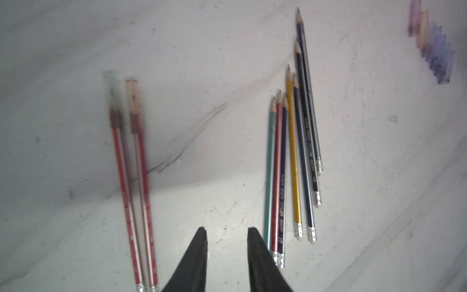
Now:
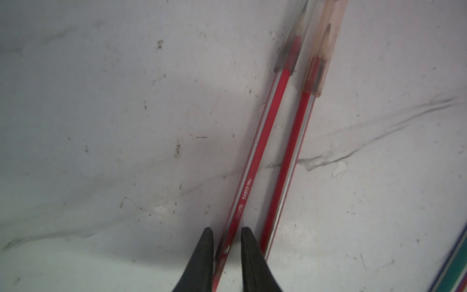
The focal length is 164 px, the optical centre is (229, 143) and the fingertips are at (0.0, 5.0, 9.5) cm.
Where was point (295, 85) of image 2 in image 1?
[129, 131]
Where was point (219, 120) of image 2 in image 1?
[92, 166]
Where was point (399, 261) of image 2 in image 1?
[239, 201]
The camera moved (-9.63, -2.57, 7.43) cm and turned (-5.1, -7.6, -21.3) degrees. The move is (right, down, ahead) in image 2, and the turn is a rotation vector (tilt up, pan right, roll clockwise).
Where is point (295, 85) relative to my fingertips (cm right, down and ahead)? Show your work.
In image 1: (129, 131)
Lens distortion: small
Without the rotation = (129, 131) rotated by (5.1, 7.6, 21.3) degrees = (168, 88)
Disparity in x = 168 - 295 = -127 px
Pixels from centre = 168 - 229 = -61 px
Depth = (focal length * move right - pixels from centre * move ahead) / disparity = (164 * (-9.63) - (-61) * 7.43) / (-127) = (-1579.32 - (-453.23)) / (-127) = -1126.09 / (-127) = 8.9 cm
Right of the camera = (x - centre x) * depth / focal length = (295 - 229) * 8.9 / 164 = 3.6 cm
Down from the camera = (y - centre y) * depth / focal length = (85 - 143) * 8.9 / 164 = -3.1 cm
From the fingertips = (right, down, depth) - fingertips = (3.6, -3.1, 8.9) - (0.0, 5.0, 9.5) = (3.6, -8.1, -0.6) cm
Would closing now pinch that exact spot? no
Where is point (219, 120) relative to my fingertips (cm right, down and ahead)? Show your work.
In image 1: (92, 166)
Lens distortion: small
Without the rotation = (92, 166) rotated by (5.1, 7.6, 21.3) degrees = (128, 107)
Disparity in x = 128 - 219 = -91 px
Pixels from centre = 128 - 229 = -101 px
Depth = (focal length * move right - pixels from centre * move ahead) / disparity = (164 * (-9.63) - (-101) * 7.43) / (-91) = (-1579.32 - (-750.43)) / (-91) = -828.89 / (-91) = 9.1 cm
Right of the camera = (x - centre x) * depth / focal length = (219 - 229) * 9.1 / 164 = -0.6 cm
Down from the camera = (y - centre y) * depth / focal length = (120 - 143) * 9.1 / 164 = -1.3 cm
From the fingertips = (right, down, depth) - fingertips = (-0.6, -1.3, 9.1) - (0.0, 5.0, 9.5) = (-0.6, -6.3, -0.4) cm
Would closing now pinch that exact spot? no
